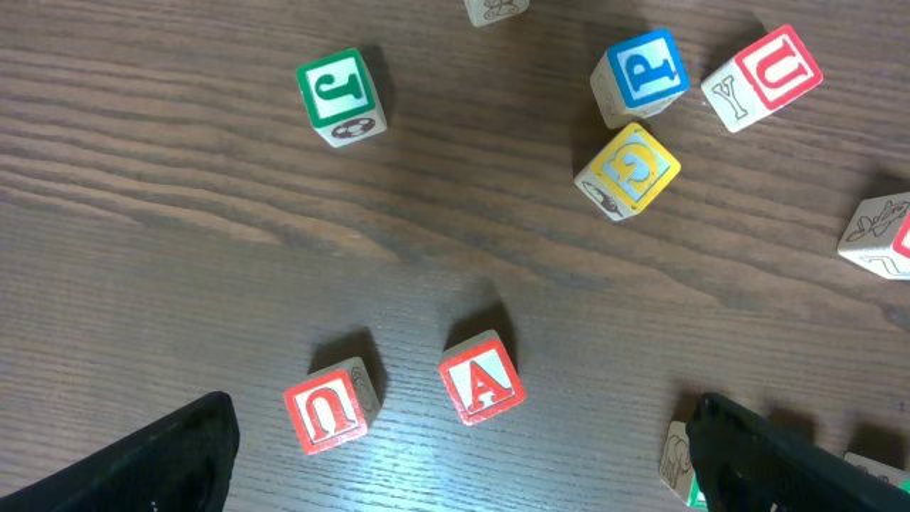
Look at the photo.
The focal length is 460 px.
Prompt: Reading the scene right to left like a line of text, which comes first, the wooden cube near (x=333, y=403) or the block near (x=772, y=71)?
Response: The block.

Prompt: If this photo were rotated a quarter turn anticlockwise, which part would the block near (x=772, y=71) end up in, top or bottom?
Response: Top.

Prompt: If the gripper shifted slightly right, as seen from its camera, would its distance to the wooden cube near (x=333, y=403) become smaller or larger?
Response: Larger.

